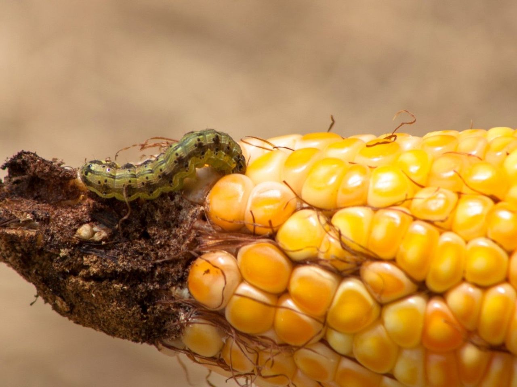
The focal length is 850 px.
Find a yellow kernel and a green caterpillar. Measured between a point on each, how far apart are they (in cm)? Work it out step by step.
Yellow kernel: pixel (214, 279), depth ≈ 11.8 cm
Green caterpillar: pixel (164, 167), depth ≈ 12.1 cm
Gap across the image ≈ 1.7 cm
Depth gap = 12.1 - 11.8 = 0.3 cm
Total distance = sqrt(gap across the image^2 + depth gap^2) = sqrt(1.7^2 + 0.3^2) = 1.7 cm
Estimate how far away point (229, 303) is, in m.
0.118
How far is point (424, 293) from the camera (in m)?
0.111
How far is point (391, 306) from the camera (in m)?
0.112
